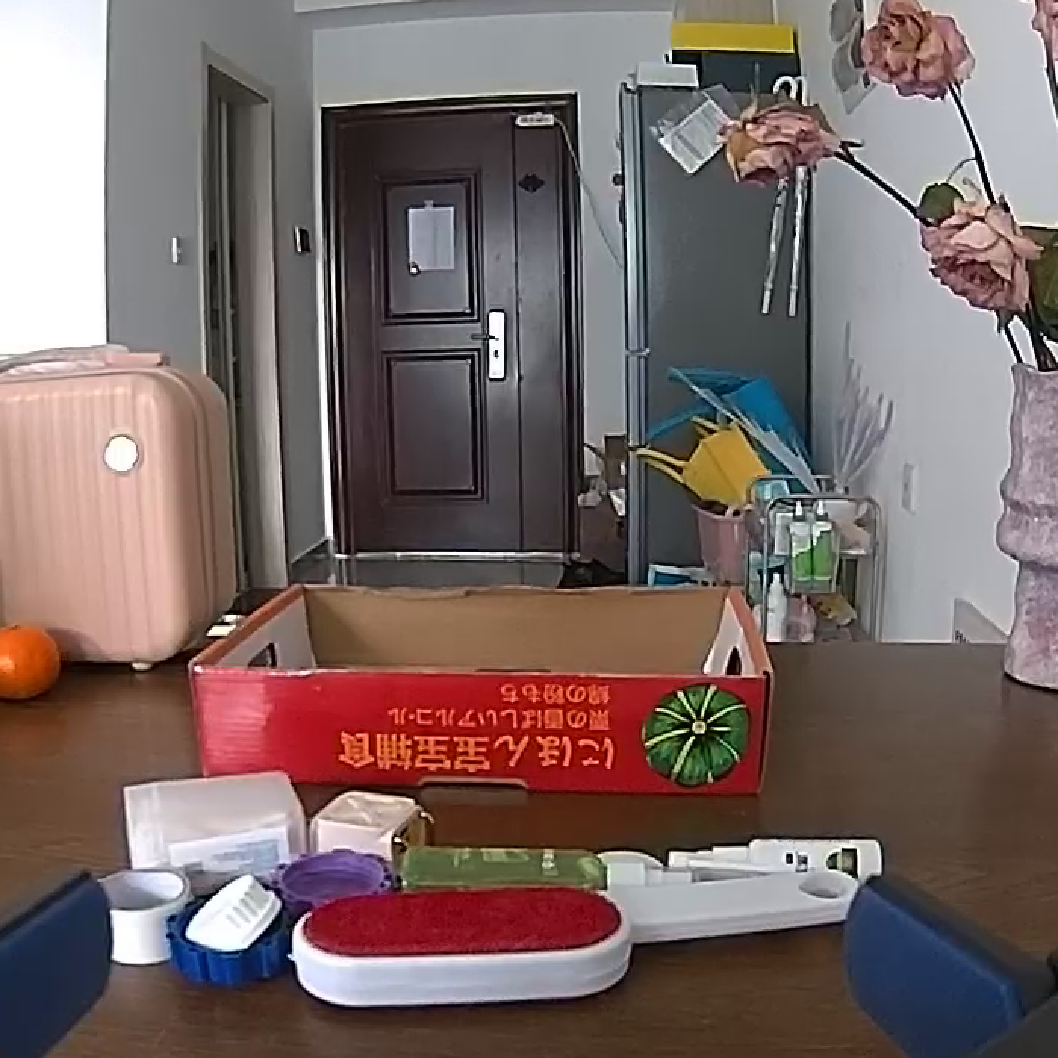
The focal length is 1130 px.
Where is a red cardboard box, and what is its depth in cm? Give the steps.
Pixel: (356, 687)
Opposite edges: (191, 690), (769, 690)
Size in pixels = 769 − 191 = 578 px
True size ≈ 32.7 cm
Distance from the camera = focal length × true size / size in pixels = 1130 × 32.7 / 578 = 63.9 cm
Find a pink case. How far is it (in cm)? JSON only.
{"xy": [96, 462], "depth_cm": 83.2}
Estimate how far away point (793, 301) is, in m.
3.213
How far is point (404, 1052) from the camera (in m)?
0.391
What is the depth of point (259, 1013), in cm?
41.8
